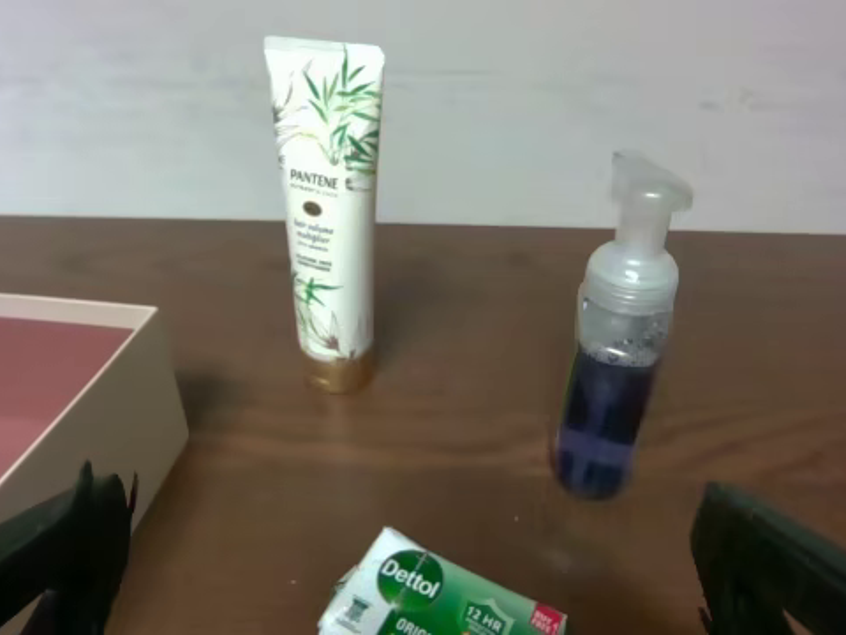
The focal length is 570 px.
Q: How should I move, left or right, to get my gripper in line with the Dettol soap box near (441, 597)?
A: right
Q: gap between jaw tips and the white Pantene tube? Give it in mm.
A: about 245 millimetres
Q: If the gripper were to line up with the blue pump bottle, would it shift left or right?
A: right
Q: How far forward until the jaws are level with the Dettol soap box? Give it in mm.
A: about 88 millimetres
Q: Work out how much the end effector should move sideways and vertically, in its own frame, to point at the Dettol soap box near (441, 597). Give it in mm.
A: right by 12 millimetres; down by 125 millimetres
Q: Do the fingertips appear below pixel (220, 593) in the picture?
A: no
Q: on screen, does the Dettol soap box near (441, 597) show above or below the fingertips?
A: below
